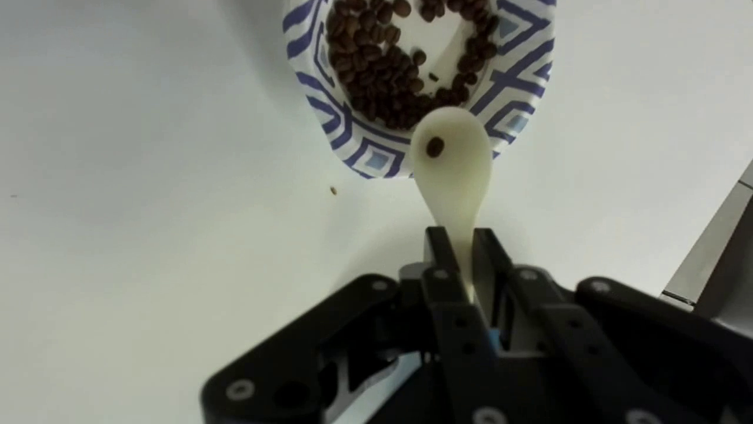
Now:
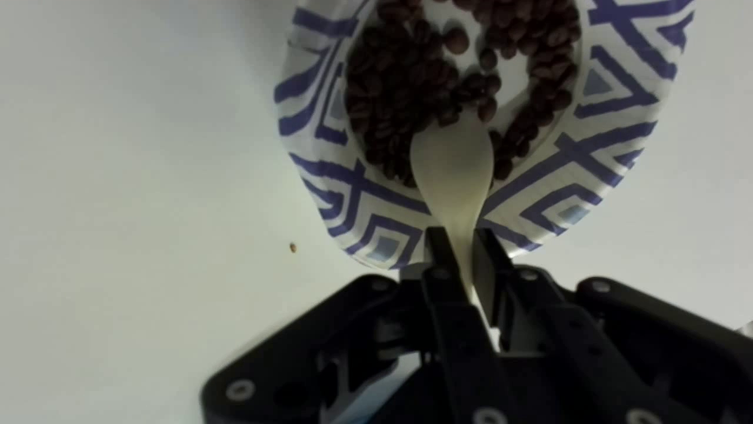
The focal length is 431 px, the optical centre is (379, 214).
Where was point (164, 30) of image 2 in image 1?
[190, 39]
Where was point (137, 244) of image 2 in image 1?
[219, 222]
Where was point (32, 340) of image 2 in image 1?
[165, 336]
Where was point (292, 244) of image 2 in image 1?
[331, 187]
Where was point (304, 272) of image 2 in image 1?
[351, 212]
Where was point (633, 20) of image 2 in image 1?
out of view
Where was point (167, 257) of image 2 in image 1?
[244, 227]
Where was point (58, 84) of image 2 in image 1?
[133, 103]
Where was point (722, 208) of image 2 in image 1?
[669, 46]
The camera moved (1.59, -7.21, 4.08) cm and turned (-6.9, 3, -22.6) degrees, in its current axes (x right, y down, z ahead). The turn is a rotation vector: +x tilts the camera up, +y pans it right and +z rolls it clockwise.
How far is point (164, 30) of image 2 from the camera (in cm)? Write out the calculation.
In image 1: (190, 39)
Lens distortion: small
Without the rotation = (190, 39) rotated by (6.9, -3, 22.6) degrees = (250, -99)
Shift in y = -99 − 30 = -129 px
Pixels from centre = -99 − 214 = -313 px
Depth = (focal length × move down − pixels from centre × move ahead) ÷ shift = (431 × (-7.21) − (-313) × 4.08) ÷ (-129) = (-3107.51 − (-1277.04)) ÷ (-129) = -1830.47 ÷ (-129) = 14.2 cm
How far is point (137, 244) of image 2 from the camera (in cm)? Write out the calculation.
In image 1: (219, 222)
Lens distortion: small
Without the rotation = (219, 222) rotated by (6.9, -3, 22.6) degrees = (211, 102)
Shift in y = 102 − 244 = -142 px
Pixels from centre = 102 − 214 = -112 px
Depth = (focal length × move down − pixels from centre × move ahead) ÷ shift = (431 × (-7.21) − (-112) × 4.08) ÷ (-142) = (-3107.51 − (-456.96)) ÷ (-142) = -2650.55 ÷ (-142) = 18.7 cm
